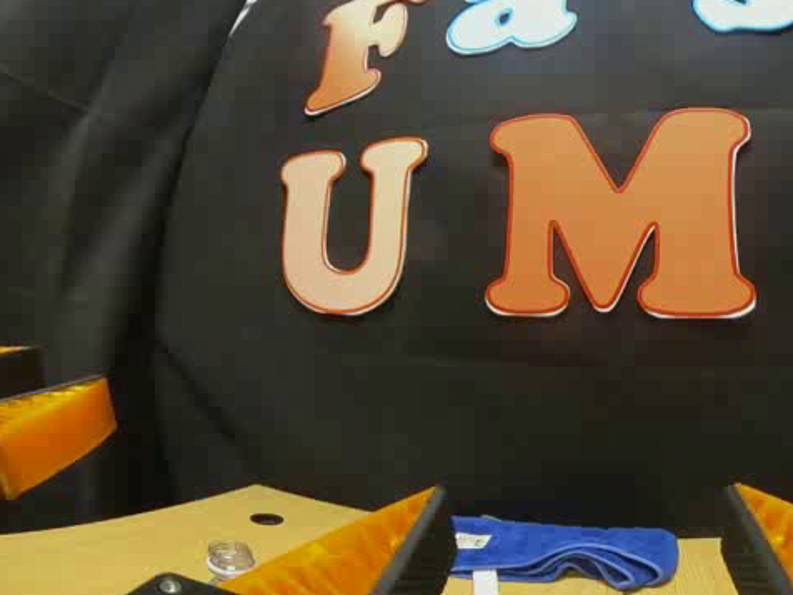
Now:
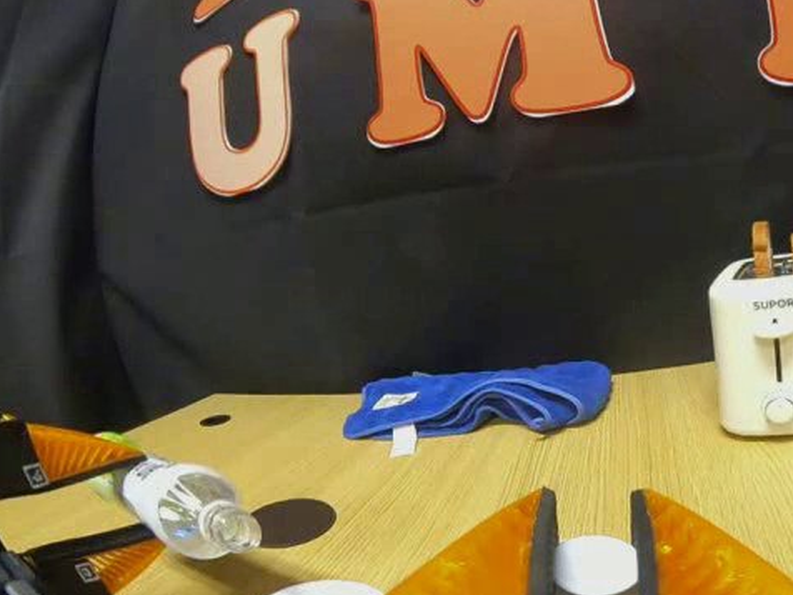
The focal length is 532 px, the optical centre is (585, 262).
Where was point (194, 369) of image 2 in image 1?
[238, 456]
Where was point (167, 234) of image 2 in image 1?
[241, 325]
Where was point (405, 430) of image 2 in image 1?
[486, 573]
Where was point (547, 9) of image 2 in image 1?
[686, 210]
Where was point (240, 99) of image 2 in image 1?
[349, 217]
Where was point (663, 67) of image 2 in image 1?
[780, 280]
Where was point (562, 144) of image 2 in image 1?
[675, 341]
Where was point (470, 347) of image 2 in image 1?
[547, 503]
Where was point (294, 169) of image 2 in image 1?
[398, 306]
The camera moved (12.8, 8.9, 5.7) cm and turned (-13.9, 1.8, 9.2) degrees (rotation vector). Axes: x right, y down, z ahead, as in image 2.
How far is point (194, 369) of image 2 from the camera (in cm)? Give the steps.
In image 1: (238, 456)
Lens distortion: too large to triangulate
Depth by eye ≈ 76.9 cm
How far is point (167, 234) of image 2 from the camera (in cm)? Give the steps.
In image 1: (241, 325)
Lens distortion: too large to triangulate
Depth by eye ≈ 74.7 cm
